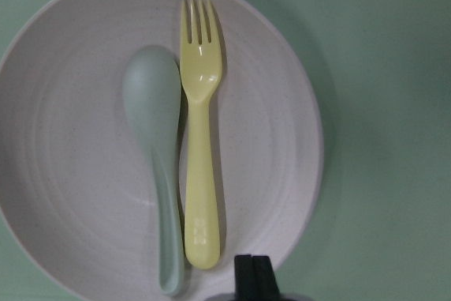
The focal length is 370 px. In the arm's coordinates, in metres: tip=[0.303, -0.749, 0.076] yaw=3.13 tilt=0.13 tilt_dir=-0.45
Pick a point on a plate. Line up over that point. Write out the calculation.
Plate: at (69, 177)
Spot straight below the gripper: (257, 237)
Gap right in the picture ≈ -0.122 m
Gap up in the picture ≈ 0.037 m
Picture right, in the arm's axes = (cos(yaw), sin(yaw)) = (cos(3.13), sin(3.13)) = (-1.000, 0.012)
Picture up, in the arm's axes = (-sin(yaw), cos(yaw)) = (-0.012, -1.000)
Move = gap right · picture right + gap up · picture up = -0.122 · (-1.000, 0.012) + 0.037 · (-0.012, -1.000) = (0.122, -0.038) m
Target = tip + move = (0.303, -0.749) + (0.122, -0.038) = (0.425, -0.787) m
Distance to move = √(0.122² + (-0.038)²) = 0.128 m
Already lined up (within 0.02 m)? 0.128 ≥ 0.02, so no
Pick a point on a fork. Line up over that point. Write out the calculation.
Fork: at (201, 69)
Spot straight below the gripper: (257, 237)
Gap right in the picture ≈ -0.031 m
Gap up in the picture ≈ 0.100 m
Picture right, in the arm's axes = (cos(yaw), sin(yaw)) = (cos(3.13), sin(3.13)) = (-1.000, 0.012)
Picture up, in the arm's axes = (-sin(yaw), cos(yaw)) = (-0.012, -1.000)
Move = gap right · picture right + gap up · picture up = -0.031 · (-1.000, 0.012) + 0.100 · (-0.012, -1.000) = (0.030, -0.100) m
Target = tip + move = (0.303, -0.749) + (0.030, -0.100) = (0.333, -0.849) m
Distance to move = √(0.030² + (-0.100)²) = 0.104 m
Already lined up (within 0.02 m)? 0.104 ≥ 0.02, so no
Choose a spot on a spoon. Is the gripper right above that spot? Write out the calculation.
Spoon: at (152, 84)
Spot straight below the gripper: (257, 237)
Gap right in the picture ≈ -0.058 m
Gap up in the picture ≈ 0.092 m
Picture right, in the arm's axes = (cos(yaw), sin(yaw)) = (cos(3.13), sin(3.13)) = (-1.000, 0.012)
Picture up, in the arm's axes = (-sin(yaw), cos(yaw)) = (-0.012, -1.000)
Move = gap right · picture right + gap up · picture up = -0.058 · (-1.000, 0.012) + 0.092 · (-0.012, -1.000) = (0.057, -0.093) m
Target = tip + move = (0.303, -0.749) + (0.057, -0.093) = (0.360, -0.842) m
Distance to move = √(0.057² + (-0.093)²) = 0.109 m
Lined up (within 0.02 m)? 0.109 ≥ 0.02, so no
